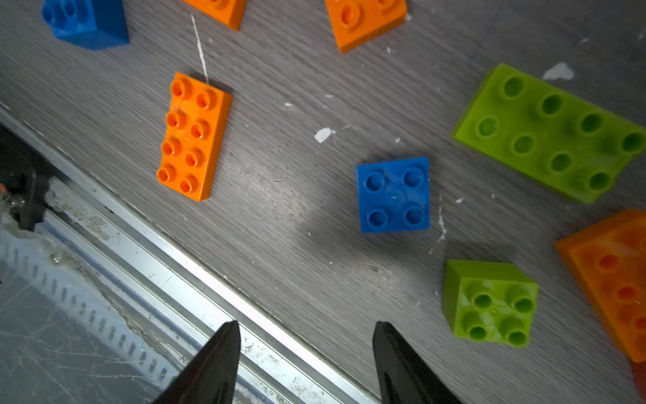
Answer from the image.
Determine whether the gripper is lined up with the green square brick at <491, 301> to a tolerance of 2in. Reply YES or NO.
NO.
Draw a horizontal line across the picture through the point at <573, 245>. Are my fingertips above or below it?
Below.
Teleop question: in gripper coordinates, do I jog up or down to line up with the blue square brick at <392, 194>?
Up.
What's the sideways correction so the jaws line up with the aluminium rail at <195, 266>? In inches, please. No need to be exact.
3in to the left.
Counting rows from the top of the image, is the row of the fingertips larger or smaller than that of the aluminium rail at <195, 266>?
Larger.
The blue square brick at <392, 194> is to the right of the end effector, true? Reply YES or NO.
YES.
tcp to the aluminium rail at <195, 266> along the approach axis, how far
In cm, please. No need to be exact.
6cm.
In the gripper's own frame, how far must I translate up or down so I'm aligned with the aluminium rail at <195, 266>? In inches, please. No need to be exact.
1in down.
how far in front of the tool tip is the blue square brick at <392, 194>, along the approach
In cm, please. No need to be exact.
3cm.
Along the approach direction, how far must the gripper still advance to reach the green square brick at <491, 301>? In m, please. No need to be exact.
0.01m.
